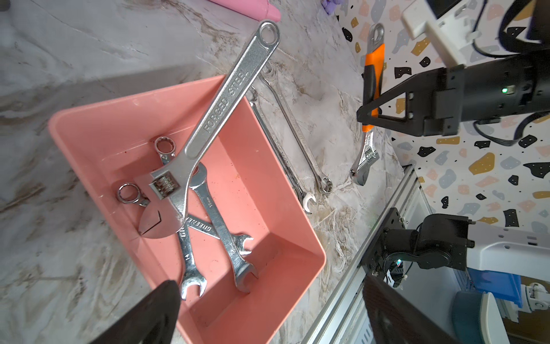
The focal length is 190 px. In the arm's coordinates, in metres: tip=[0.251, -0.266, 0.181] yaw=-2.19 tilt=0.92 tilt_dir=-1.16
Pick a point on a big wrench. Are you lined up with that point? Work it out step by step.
Big wrench: at (163, 184)
Going straight down, the gripper lands at: (195, 258)
Offset right in the picture ≈ -0.045 m
Offset up in the picture ≈ 0.070 m
Picture right, in the arm's axes = (cos(yaw), sin(yaw)) = (cos(-2.19), sin(-2.19)) = (-0.580, -0.814)
Picture up, in the arm's axes = (-sin(yaw), cos(yaw)) = (0.814, -0.580)
Move = offset right × picture right + offset up × picture up = -0.045 × (-0.580, -0.814) + 0.070 × (0.814, -0.580) = (0.083, -0.004) m
Target = tip + move = (0.251, -0.266) + (0.083, -0.004) = (0.334, -0.270) m
Distance to move = √(0.083² + (-0.004)²) = 0.083 m
Lined up (within 0.02 m)? 0.083 ≥ 0.02, so no
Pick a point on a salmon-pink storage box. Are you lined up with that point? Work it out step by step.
Salmon-pink storage box: at (104, 135)
Going straight down, the gripper lands at: (195, 258)
Offset right in the picture ≈ -0.096 m
Offset up in the picture ≈ 0.101 m
Picture right, in the arm's axes = (cos(yaw), sin(yaw)) = (cos(-2.19), sin(-2.19)) = (-0.580, -0.814)
Picture up, in the arm's axes = (-sin(yaw), cos(yaw)) = (0.814, -0.580)
Move = offset right × picture right + offset up × picture up = -0.096 × (-0.580, -0.814) + 0.101 × (0.814, -0.580) = (0.138, 0.020) m
Target = tip + move = (0.251, -0.266) + (0.138, 0.020) = (0.389, -0.246) m
Distance to move = √(0.138² + 0.020²) = 0.139 m
Lined up (within 0.02 m)? 0.139 ≥ 0.02, so no
